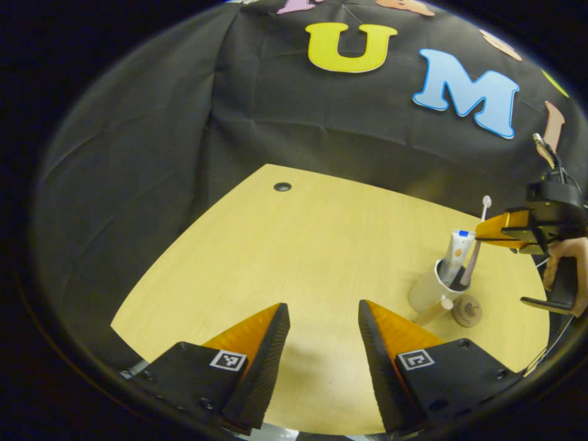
[request] What's the range from the camera to the light wooden table at [301, 244] in cm?
[reply] The light wooden table at [301, 244] appears at a camera distance of 43.8cm.
[request] Compute the depth of the white cup at [426, 294] in camera coordinates. In cm, please.
[reply] Relative to the camera, the white cup at [426, 294] sits at a depth of 26.3cm.
[request] Is the toothbrush at [472, 264] more remote from the camera than the round cork coaster at [467, 310]?
[reply] no
[request] In terms of distance from the camera, does the spot at [188, 211] exceed the spot at [441, 251]?
[reply] yes
[request] Distance of the spot at [165, 272] from the lens in cm?
[reply] Looking through the camera, the spot at [165, 272] is about 35.6cm away.
